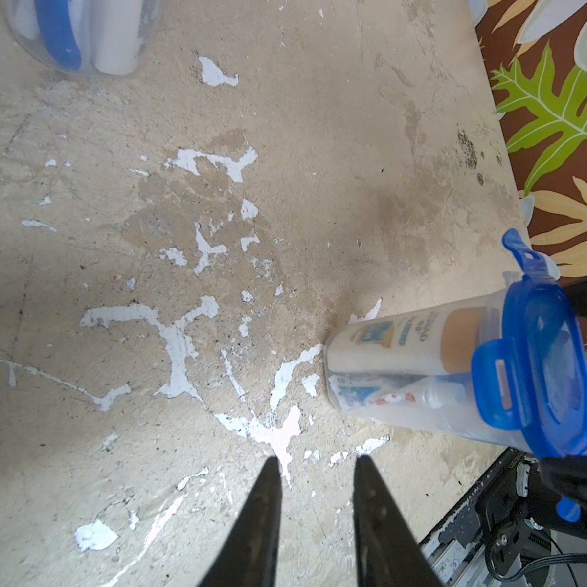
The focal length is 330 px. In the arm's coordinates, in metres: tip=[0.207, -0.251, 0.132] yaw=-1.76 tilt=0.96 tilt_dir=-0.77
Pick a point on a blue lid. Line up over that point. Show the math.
Blue lid: at (533, 394)
Going straight down, the gripper lands at: (185, 436)
Offset right in the image ~ 0.089 m
Offset up in the image ~ 0.021 m
Image right, in the arm's axes = (cos(yaw), sin(yaw)) = (cos(-1.76), sin(-1.76)) = (-0.188, -0.982)
Image up, in the arm's axes = (-sin(yaw), cos(yaw)) = (0.982, -0.188)
Move = offset right * image right + offset up * image up = 0.089 * (-0.188, -0.982) + 0.021 * (0.982, -0.188) = (0.004, -0.091) m
New position = tip + move = (0.207, -0.251) + (0.004, -0.091) = (0.211, -0.342) m
Length of the move = sqrt(0.004**2 + (-0.091)**2) = 0.091 m
Lined up before the move (within 0.02 m)? 0.091 >= 0.02, so no
